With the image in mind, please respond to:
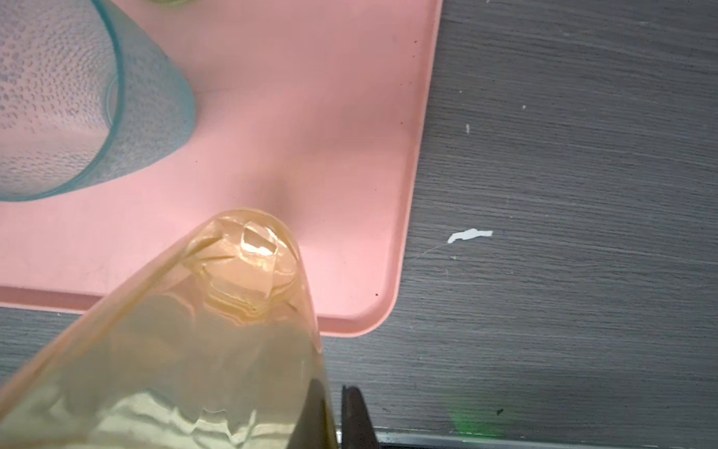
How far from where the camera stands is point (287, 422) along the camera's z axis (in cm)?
15.0

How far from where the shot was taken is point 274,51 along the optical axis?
0.712 feet

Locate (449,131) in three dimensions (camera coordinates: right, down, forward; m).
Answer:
(0.062, -0.062, 0.246)

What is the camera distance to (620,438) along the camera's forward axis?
317 mm

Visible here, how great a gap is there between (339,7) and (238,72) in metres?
0.077

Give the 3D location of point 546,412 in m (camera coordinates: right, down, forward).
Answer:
(0.150, 0.142, 0.302)

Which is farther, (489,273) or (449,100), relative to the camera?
(489,273)

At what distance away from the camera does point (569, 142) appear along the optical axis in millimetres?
260

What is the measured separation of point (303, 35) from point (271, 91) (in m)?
0.040

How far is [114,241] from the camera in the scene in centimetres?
22.5

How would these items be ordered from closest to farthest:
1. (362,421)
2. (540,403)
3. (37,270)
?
(362,421)
(37,270)
(540,403)

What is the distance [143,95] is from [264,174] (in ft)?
0.366

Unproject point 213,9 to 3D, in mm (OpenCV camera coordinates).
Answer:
(-92, -127, 207)

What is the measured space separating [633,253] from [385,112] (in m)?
0.220

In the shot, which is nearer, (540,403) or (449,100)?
(449,100)

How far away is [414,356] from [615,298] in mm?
164

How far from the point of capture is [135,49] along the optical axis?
0.116m

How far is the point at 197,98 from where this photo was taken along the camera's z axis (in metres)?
0.216

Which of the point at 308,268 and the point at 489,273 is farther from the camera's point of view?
the point at 489,273

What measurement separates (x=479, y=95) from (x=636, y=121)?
12.1cm

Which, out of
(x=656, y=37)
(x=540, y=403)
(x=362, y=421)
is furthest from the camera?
(x=540, y=403)

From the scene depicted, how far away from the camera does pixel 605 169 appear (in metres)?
0.268

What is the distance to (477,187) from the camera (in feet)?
0.844
